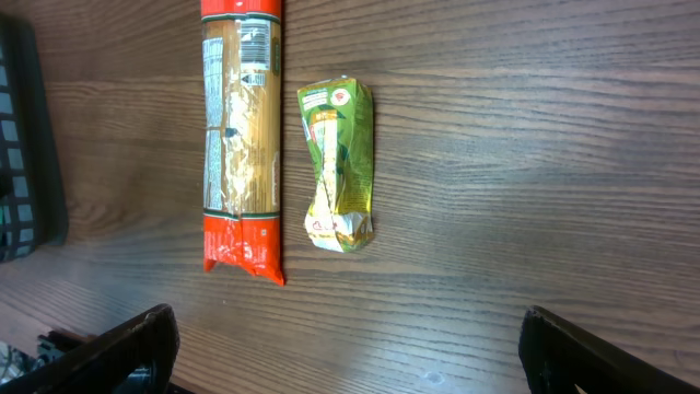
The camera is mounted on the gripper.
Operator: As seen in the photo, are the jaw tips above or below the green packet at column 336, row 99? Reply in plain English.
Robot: In the photo, the jaw tips are below the green packet at column 336, row 99.
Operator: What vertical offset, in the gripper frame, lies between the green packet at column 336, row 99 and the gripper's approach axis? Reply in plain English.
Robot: 0.025 m up.
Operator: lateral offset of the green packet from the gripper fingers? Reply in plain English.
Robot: 0.009 m to the left.
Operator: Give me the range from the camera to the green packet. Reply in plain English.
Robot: That's 0.276 m.
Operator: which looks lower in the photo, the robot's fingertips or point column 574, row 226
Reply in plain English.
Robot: The robot's fingertips are lower in the photo.
